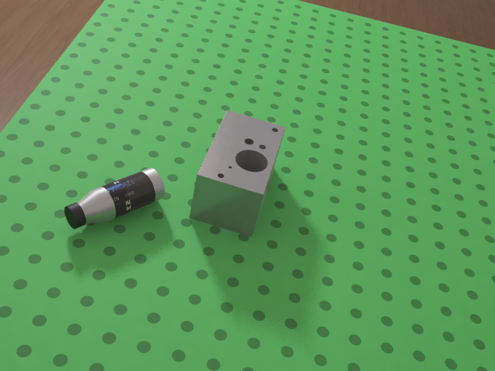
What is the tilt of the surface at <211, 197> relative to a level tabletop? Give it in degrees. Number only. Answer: 90
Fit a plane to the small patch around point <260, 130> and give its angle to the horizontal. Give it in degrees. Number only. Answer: 0
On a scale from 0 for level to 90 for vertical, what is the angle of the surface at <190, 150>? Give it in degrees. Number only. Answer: 0
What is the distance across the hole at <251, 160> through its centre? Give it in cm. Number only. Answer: 4
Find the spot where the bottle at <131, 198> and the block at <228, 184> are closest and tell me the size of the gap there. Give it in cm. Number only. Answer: 4
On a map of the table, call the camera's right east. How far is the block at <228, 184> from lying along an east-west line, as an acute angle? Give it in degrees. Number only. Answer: 77
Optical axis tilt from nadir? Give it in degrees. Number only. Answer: 48
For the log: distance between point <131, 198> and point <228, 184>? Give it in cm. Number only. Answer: 12
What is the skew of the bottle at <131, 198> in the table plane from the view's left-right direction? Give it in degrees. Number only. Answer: 40
